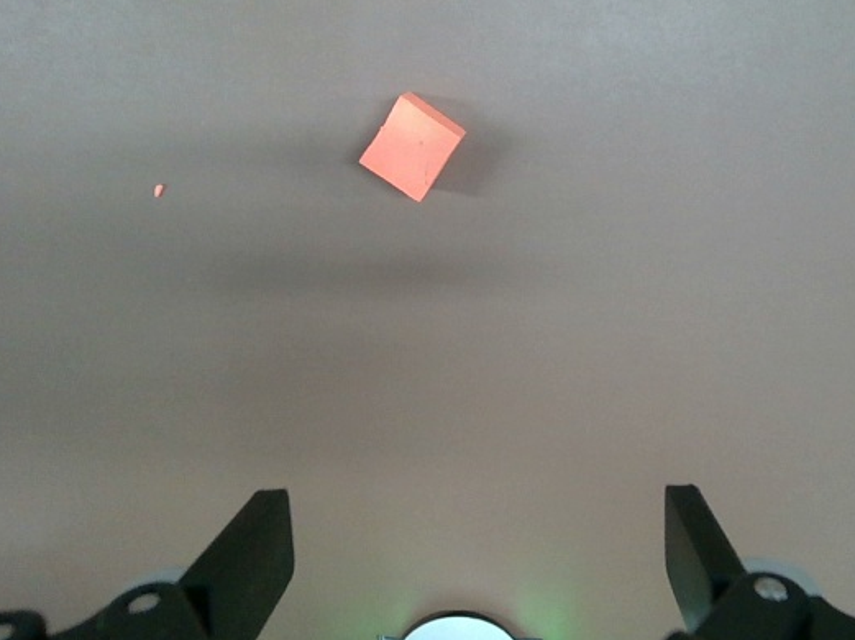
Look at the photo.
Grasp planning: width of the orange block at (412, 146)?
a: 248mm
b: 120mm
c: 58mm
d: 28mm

c

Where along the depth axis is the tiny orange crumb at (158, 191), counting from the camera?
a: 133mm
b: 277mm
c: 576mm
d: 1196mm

c

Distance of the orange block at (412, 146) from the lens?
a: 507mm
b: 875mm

a

